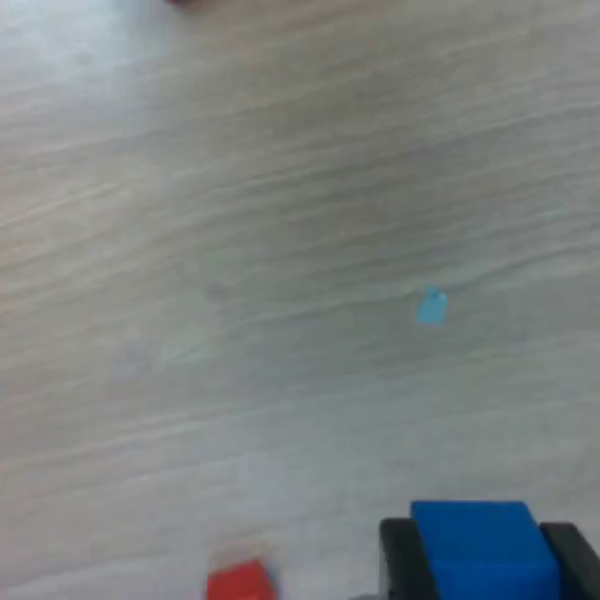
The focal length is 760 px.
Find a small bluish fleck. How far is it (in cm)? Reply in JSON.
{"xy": [430, 305], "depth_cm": 30.9}
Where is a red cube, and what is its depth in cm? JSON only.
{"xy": [240, 581], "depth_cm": 33.8}
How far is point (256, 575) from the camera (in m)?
0.34
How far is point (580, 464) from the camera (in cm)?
33.5
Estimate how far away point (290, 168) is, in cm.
28.9
